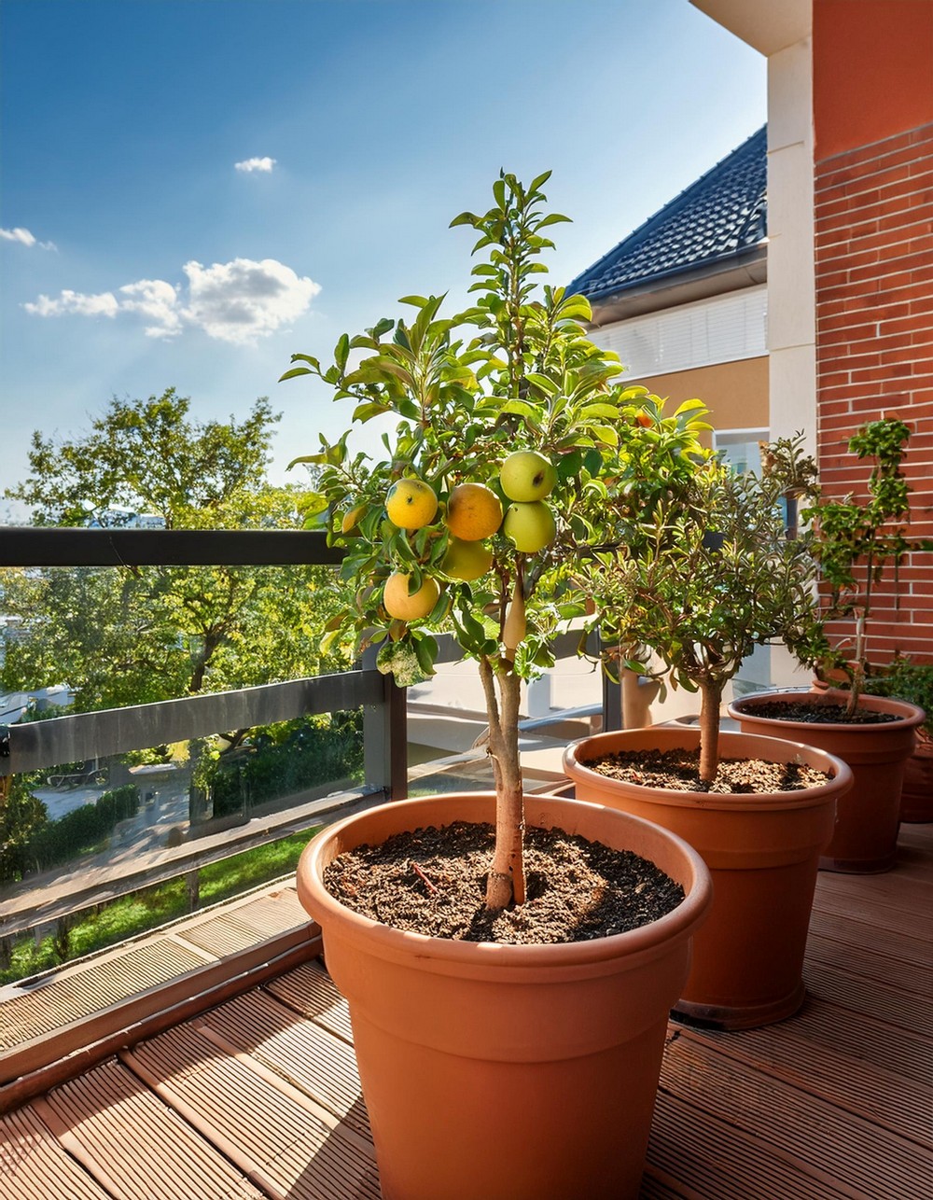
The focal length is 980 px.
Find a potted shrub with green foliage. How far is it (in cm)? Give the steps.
Location: (704, 769)
Edge pixels: (700, 467), (747, 1024)
Size in the image = √((747 - 700)² + (1024 - 467)²) = 559 px
Actual size ≈ 82.8 cm
Depth = focal length × actual size / size in the image = 980 × 82.8 / 559 = 145.2 cm
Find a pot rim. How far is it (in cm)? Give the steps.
Location: (507, 951)
Edge pixels: (305, 886), (704, 914)
Size in the image = √((704 - 305)² + (914 - 886)²) = 400 px
Actual size ≈ 37.1 cm
Depth = focal length × actual size / size in the image = 980 × 37.1 / 400 = 90.9 cm
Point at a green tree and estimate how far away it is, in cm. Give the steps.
Location: (475, 448)
Edge pixels: (487, 904), (505, 177)
Size in the image = √((505 - 487)² + (904 - 177)²) = 727 px
Actual size ≈ 73.2 cm
Depth = focal length × actual size / size in the image = 980 × 73.2 / 727 = 98.7 cm
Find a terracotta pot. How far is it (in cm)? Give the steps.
Location: (739, 868)
Edge pixels: (684, 726), (786, 1014)
Size in the image = √((786 - 684)² + (1014 - 726)²) = 306 px
Actual size ≈ 42.1 cm
Depth = focal length × actual size / size in the image = 980 × 42.1 / 306 = 134.8 cm
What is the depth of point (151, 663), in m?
1.368
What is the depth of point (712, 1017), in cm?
134.0
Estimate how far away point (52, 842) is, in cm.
126.7
